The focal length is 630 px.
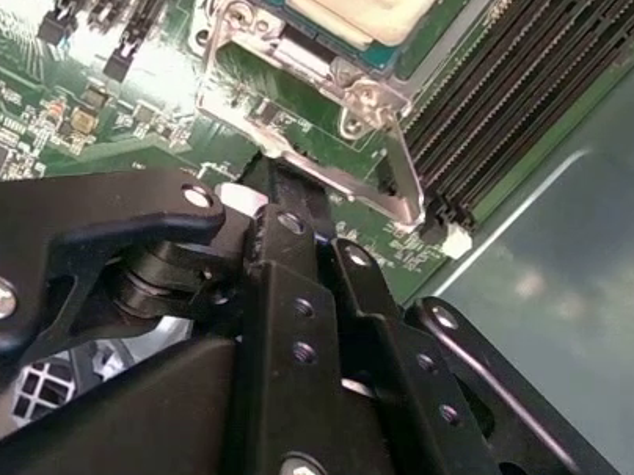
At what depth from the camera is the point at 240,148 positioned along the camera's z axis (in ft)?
0.681

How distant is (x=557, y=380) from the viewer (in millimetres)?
179

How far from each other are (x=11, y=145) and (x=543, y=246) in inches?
7.00

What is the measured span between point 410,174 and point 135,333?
0.373 feet

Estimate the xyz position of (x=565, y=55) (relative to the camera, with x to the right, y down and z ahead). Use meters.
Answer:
(0.075, -0.055, 0.196)

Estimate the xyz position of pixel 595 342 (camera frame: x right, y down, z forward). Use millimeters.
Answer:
(73, 28, 174)

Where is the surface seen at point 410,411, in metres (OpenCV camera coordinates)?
(0.012, 0.023, 0.086)

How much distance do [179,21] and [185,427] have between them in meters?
0.144

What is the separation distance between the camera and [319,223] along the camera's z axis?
14.1 cm

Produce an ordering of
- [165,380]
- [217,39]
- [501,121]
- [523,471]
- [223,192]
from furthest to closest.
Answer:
[501,121] → [217,39] → [223,192] → [523,471] → [165,380]

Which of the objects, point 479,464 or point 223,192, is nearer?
point 479,464

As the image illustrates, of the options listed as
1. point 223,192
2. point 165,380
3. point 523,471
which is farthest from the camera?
point 223,192

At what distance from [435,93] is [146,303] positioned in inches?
5.08

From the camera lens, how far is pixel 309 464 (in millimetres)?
67

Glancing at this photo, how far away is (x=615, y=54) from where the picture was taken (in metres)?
0.196

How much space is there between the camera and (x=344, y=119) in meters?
0.205

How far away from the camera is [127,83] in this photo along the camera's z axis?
0.191m

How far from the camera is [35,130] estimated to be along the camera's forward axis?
7.77 inches

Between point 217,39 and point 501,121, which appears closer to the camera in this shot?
point 217,39

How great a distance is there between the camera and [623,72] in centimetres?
20.4

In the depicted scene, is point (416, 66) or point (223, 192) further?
point (416, 66)

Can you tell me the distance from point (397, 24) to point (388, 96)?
2.4 centimetres

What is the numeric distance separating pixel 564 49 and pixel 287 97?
0.084m
